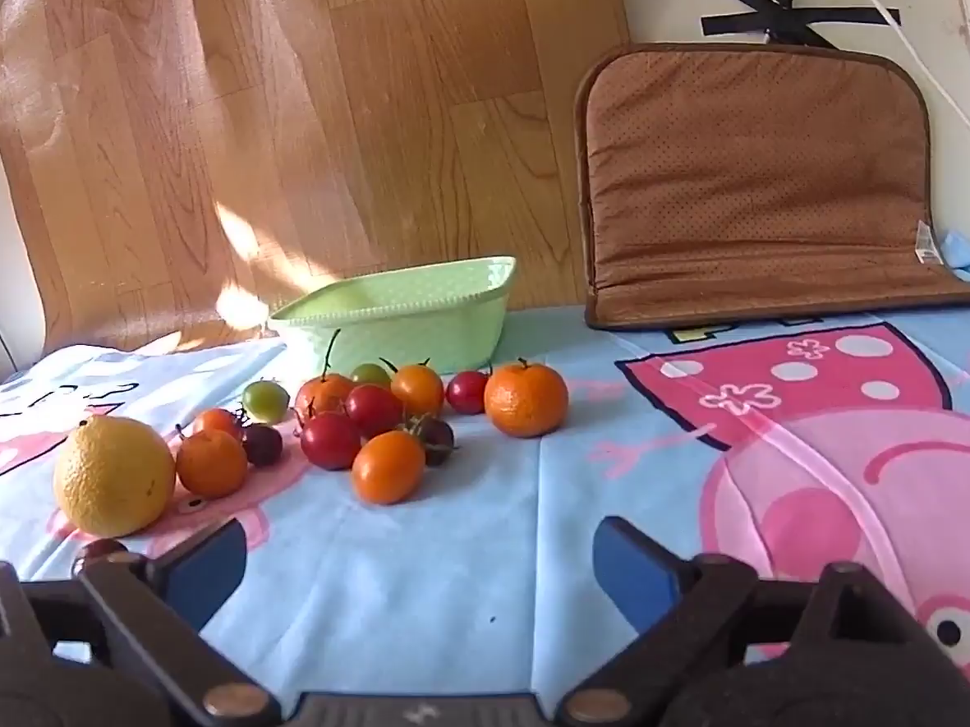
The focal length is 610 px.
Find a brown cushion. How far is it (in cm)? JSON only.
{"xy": [752, 181], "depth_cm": 48.8}
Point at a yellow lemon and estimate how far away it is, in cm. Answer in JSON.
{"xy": [113, 477], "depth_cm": 26.6}
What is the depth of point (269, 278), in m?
0.65
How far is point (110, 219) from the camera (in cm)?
66.6
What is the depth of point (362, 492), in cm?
27.1
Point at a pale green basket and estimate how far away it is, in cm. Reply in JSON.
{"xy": [442, 314], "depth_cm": 39.3}
